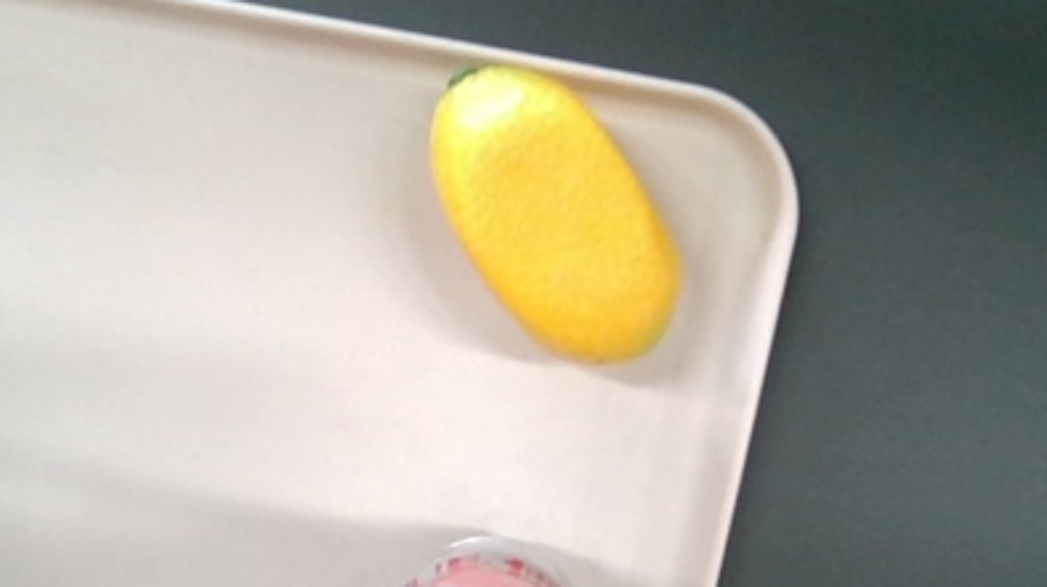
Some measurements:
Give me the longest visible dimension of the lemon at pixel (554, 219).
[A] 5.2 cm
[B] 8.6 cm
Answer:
B
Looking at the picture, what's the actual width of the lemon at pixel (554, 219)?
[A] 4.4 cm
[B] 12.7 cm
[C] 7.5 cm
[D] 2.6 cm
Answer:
A
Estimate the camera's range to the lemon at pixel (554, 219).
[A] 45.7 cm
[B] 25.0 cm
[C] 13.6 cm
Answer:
B
